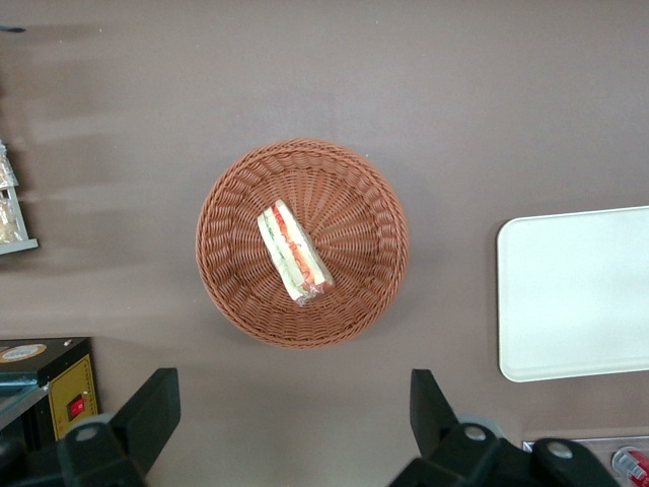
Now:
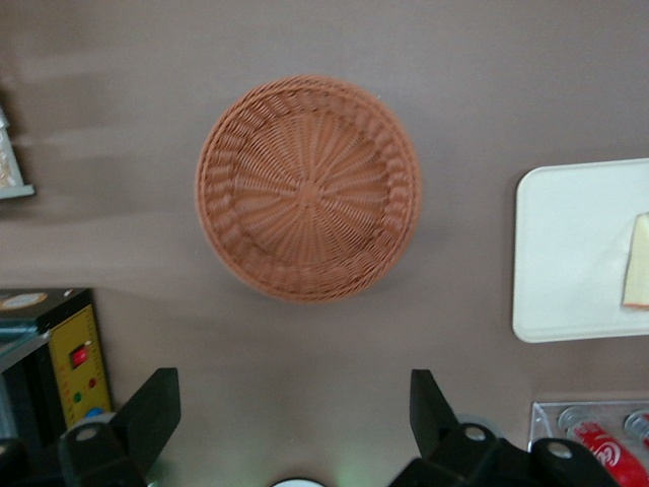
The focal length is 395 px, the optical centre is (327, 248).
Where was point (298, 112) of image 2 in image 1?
[292, 170]
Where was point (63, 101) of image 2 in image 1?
[70, 161]
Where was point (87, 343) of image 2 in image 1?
[84, 393]
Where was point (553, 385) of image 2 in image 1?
[541, 423]
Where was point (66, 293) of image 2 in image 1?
[65, 344]
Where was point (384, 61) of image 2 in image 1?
[372, 123]
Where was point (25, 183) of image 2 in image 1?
[30, 236]
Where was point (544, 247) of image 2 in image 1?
[525, 290]
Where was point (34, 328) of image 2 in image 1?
[35, 381]
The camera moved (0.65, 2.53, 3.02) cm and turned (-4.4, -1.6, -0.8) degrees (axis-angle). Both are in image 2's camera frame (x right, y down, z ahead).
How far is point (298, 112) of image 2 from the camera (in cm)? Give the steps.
Match in image 1: (292, 170)
Lens distortion: small
Without the rotation = (292, 170) rotated by (4.4, 1.6, 0.8) degrees = (304, 138)
Shift in y = 138 - 112 = 26 px
Pixels from centre = 138 - 248 = -110 px
Depth = (focal length * move down - pixels from centre * move ahead) / shift = (395 * 2.53 - (-110) * 3.02) / 26 = (999.35 - (-332.2)) / 26 = 1331.55 / 26 = 51.2 cm
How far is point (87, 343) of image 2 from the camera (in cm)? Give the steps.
Match in image 1: (84, 393)
Lens distortion: small
Without the rotation = (84, 393) rotated by (4.4, 1.6, 0.8) degrees = (103, 354)
Shift in x = 103 - 87 = 16 px
Pixels from centre = 103 - 327 = -224 px
Depth = (focal length * move right - pixels from centre * move ahead) / shift = (395 * 0.65 - (-224) * 3.02) / 16 = (256.75 - (-676.48)) / 16 = 933.23 / 16 = 58.3 cm
